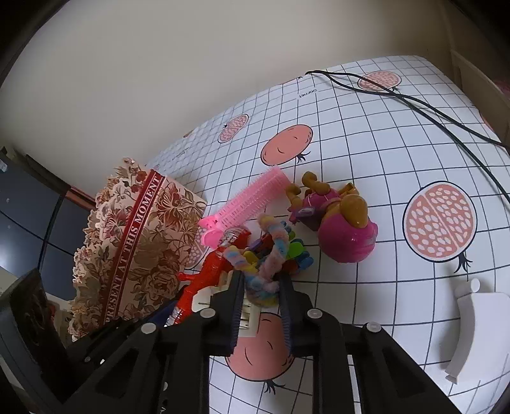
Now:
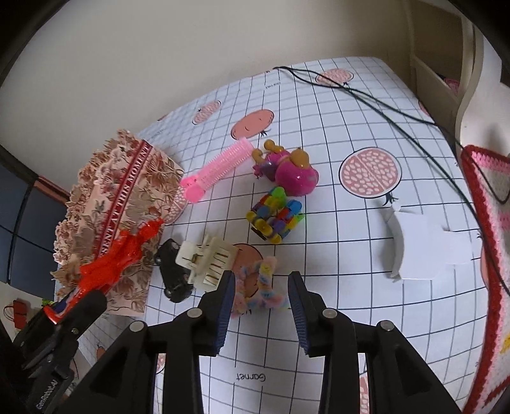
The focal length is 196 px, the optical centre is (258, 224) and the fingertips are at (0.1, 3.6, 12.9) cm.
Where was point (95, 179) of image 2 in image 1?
[97, 221]
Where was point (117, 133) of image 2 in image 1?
[124, 162]
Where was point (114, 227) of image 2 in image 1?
[122, 276]
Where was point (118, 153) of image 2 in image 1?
[121, 188]
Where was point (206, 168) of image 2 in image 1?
[228, 207]
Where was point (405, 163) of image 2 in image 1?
[480, 205]
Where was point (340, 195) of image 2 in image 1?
[404, 258]
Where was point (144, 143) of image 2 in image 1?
[153, 174]
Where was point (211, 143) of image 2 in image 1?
[237, 168]
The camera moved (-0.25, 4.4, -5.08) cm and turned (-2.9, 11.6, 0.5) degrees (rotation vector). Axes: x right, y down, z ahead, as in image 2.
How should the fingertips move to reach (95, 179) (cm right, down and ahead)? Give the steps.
Same point in image 1: (97, 221)
Lens distortion: large, but it mostly cancels out here
Without the rotation = (97, 221) rotated by (2.9, -11.6, -0.5) degrees = (15, 211)
Disparity in x = 15 - 95 = -80 px
Pixels from centre = 15 - 258 = -243 px
Depth = (focal length · move right - pixels from centre · move ahead) / disparity = (196 · (-0.25) - (-243) · (-5.08)) / (-80) = (-49 - 1234.44) / (-80) = -1283.44 / (-80) = 16.0 cm
Right of the camera ≈ -18.4 cm
Down from the camera ≈ -5.2 cm
Offset = (right, down, depth) - fingertips = (-18.4, -5.2, 16.0) - (0.1, 3.6, 12.9) = (-18.5, -8.8, 3.1) cm
Between the fingers? no
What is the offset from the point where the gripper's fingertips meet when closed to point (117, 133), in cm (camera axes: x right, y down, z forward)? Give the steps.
Same point in image 1: (124, 162)
Lens distortion: too large to triangulate
Depth by eye ≈ 18.9 cm
Right of the camera ≈ -18.7 cm
Down from the camera ≈ -12.0 cm
Offset = (right, down, depth) - fingertips = (-18.7, -12.0, 18.9) - (0.1, 3.6, 12.9) = (-18.8, -15.6, 6.0) cm
Between the fingers? no
